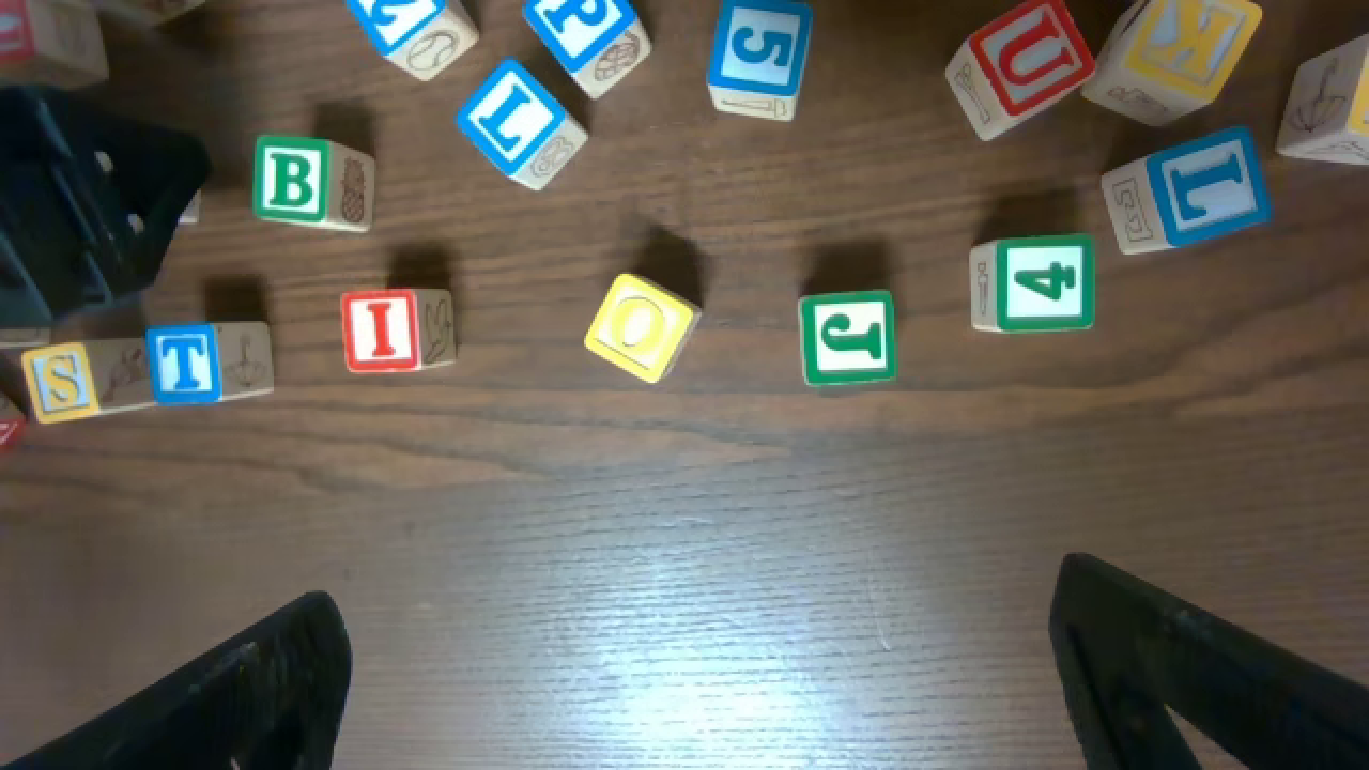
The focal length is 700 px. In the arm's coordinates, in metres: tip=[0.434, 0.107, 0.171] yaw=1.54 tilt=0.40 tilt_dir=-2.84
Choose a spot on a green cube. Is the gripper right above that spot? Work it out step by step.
Green cube: pixel (315, 178)
Spot straight below the gripper: (742, 448)
Gap right in the picture: about -0.154 m
Gap up in the picture: about 0.100 m
Picture right, in the arm's axes = (cos(yaw), sin(yaw)) = (cos(1.54), sin(1.54)) = (0.031, 1.000)
Picture up, in the arm's axes = (-sin(yaw), cos(yaw)) = (-1.000, 0.031)
Move = gap right * picture right + gap up * picture up = -0.154 * (0.031, 1.000) + 0.100 * (-1.000, 0.031) = (-0.105, -0.151) m
Goal = tip + move = (0.434, 0.107) + (-0.105, -0.151) = (0.329, -0.044) m
Length of the move = sqrt((-0.105)^2 + (-0.151)^2) = 0.184 m
Lined up (within 0.02 m)? 0.184 >= 0.02, so no
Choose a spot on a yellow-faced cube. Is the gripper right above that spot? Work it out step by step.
Yellow-faced cube: pixel (644, 321)
Spot straight below the gripper: (742, 448)
Gap right in the picture: about -0.032 m
Gap up in the picture: about 0.048 m
Picture right, in the arm's axes = (cos(yaw), sin(yaw)) = (cos(1.54), sin(1.54)) = (0.031, 1.000)
Picture up, in the arm's axes = (-sin(yaw), cos(yaw)) = (-1.000, 0.031)
Move = gap right * picture right + gap up * picture up = -0.032 * (0.031, 1.000) + 0.048 * (-1.000, 0.031) = (-0.049, -0.031) m
Goal = tip + move = (0.434, 0.107) + (-0.049, -0.031) = (0.385, 0.076) m
Length of the move = sqrt((-0.049)^2 + (-0.031)^2) = 0.058 m
Lined up (within 0.02 m)? 0.058 >= 0.02, so no
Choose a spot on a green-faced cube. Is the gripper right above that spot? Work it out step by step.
Green-faced cube: pixel (1029, 270)
Spot straight below the gripper: (742, 448)
Gap right in the picture: about 0.093 m
Gap up in the picture: about 0.065 m
Picture right, in the arm's axes = (cos(yaw), sin(yaw)) = (cos(1.54), sin(1.54)) = (0.031, 1.000)
Picture up, in the arm's axes = (-sin(yaw), cos(yaw)) = (-1.000, 0.031)
Move = gap right * picture right + gap up * picture up = 0.093 * (0.031, 1.000) + 0.065 * (-1.000, 0.031) = (-0.062, 0.095) m
Goal = tip + move = (0.434, 0.107) + (-0.062, 0.095) = (0.372, 0.202) m
Length of the move = sqrt((-0.062)^2 + 0.095^2) = 0.113 m
Lined up (within 0.02 m)? 0.113 >= 0.02, so no
